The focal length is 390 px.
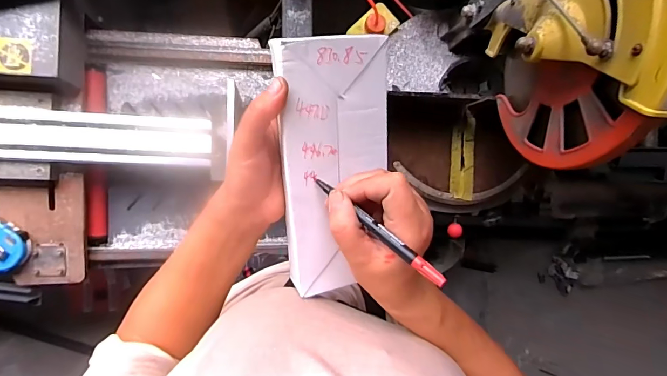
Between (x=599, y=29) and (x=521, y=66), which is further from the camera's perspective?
(x=521, y=66)

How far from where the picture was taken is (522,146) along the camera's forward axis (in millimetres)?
591

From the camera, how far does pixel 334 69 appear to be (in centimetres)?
30.6

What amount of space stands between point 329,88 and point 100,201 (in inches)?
22.68

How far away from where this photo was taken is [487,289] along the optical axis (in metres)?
1.62

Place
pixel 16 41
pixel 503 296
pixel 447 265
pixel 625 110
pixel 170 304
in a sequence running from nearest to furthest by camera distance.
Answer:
pixel 170 304, pixel 625 110, pixel 16 41, pixel 447 265, pixel 503 296

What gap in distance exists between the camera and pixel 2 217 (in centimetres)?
62.9

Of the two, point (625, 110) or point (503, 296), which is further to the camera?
point (503, 296)

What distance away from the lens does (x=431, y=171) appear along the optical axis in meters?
0.79

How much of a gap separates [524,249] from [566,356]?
49.8 cm

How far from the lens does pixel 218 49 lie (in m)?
0.71

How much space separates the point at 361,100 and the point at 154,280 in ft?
0.87

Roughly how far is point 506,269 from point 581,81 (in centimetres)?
124.9

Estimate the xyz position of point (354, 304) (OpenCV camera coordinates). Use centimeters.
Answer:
(2.5, 13.8, 46.1)

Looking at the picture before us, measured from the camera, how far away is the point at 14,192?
627mm

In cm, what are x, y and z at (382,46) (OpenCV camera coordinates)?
(4.0, -11.4, 31.2)

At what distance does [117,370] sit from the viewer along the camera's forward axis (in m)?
0.32

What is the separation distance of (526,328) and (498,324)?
0.358ft

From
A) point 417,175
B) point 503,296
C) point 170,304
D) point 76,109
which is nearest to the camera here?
point 170,304

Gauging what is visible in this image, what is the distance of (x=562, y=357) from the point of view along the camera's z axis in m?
1.59

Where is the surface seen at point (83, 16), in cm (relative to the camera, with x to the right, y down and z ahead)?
(-41.9, -28.7, 64.8)

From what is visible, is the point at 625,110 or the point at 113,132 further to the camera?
the point at 113,132

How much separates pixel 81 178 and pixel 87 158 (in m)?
0.04
